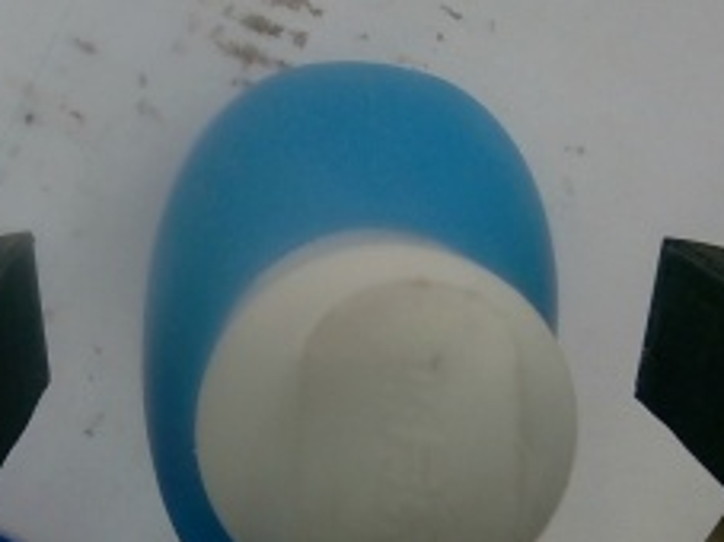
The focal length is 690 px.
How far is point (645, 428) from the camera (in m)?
0.25
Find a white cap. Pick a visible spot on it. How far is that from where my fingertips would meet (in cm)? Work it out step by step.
Where the fingertips would meet: pixel (334, 257), depth ≈ 11.2 cm
White cap: pixel (387, 412), depth ≈ 5.0 cm
Ahead = object depth - fingertip depth = 5.0 - 11.2 = -6.2 cm
Right of the fingertips ≈ -0.2 cm
Down from the fingertips ≈ 0.8 cm
Distance = √(ahead² + right² + down²) = √((-6.2)² + (-0.2)² + 0.8²) = 6.3 cm
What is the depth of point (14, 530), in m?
0.26
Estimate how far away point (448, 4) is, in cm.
23.6
